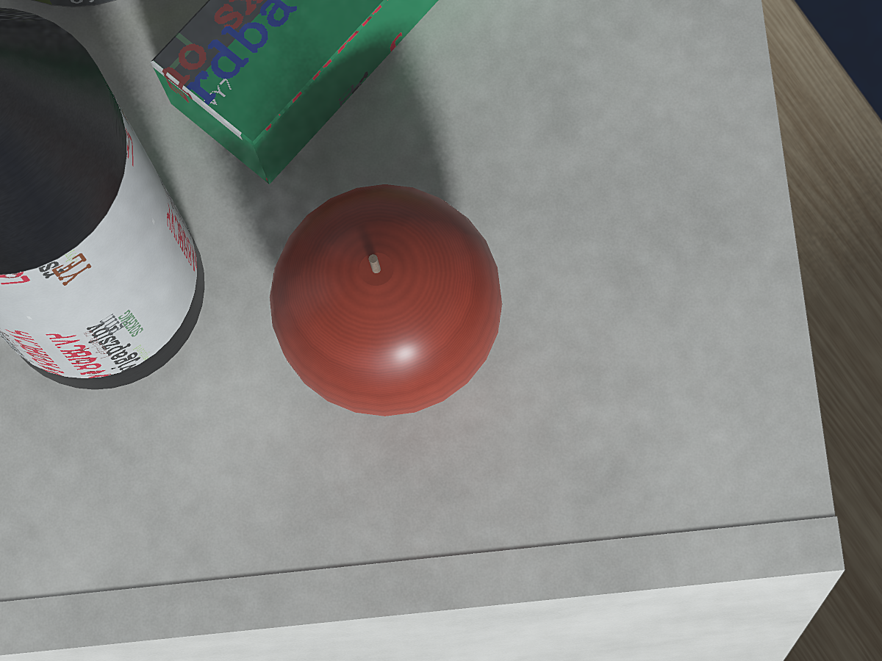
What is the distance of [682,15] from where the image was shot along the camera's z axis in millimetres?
723

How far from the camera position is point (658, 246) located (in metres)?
0.702

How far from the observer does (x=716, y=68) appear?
0.717m

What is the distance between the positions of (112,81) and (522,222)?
0.145m

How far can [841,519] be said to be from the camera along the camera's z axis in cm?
123.2

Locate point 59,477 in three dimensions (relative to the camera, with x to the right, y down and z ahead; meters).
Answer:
(-0.120, 0.046, 0.694)

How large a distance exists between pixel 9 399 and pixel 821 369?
0.656m

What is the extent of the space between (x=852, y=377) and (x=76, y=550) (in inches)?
26.15

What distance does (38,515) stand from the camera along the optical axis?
691mm

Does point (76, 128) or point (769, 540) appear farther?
point (769, 540)

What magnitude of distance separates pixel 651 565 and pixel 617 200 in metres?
0.118

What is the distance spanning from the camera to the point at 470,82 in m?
0.721

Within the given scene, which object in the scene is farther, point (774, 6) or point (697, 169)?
point (774, 6)

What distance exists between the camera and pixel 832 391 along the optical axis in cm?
125.2

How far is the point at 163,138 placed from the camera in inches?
28.46

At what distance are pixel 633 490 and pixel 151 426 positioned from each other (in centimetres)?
15.3

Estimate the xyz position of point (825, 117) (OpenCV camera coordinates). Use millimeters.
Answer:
(225, -125, 1296)

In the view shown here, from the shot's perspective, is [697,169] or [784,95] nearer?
[697,169]

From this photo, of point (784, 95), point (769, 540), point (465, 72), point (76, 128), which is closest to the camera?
point (76, 128)

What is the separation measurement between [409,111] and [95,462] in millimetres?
152

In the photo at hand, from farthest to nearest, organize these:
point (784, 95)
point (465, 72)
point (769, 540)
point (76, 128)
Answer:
point (784, 95)
point (465, 72)
point (769, 540)
point (76, 128)

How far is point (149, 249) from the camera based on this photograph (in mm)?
630

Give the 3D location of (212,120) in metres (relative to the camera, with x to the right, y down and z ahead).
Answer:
(-0.072, -0.066, 0.696)
